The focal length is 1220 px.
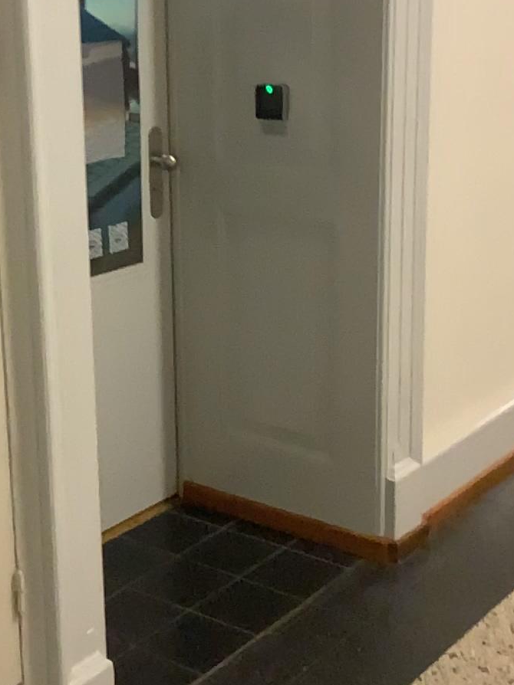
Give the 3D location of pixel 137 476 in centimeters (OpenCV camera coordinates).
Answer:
(-33, 37, 343)

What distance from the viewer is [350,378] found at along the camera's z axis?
313 centimetres

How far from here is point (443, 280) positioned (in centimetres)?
331

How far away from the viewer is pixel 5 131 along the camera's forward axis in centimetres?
193

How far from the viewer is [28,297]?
6.67 feet

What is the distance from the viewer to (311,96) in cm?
299

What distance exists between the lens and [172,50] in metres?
3.14

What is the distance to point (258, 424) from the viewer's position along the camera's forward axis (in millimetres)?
3339

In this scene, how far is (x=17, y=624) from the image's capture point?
7.15 ft

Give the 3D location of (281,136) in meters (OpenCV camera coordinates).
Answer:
(0.06, -0.52, 3.07)

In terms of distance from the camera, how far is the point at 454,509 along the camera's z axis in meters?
3.46

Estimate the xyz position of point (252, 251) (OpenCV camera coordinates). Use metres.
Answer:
(-0.01, -0.24, 3.21)

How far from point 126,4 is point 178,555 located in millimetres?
1446
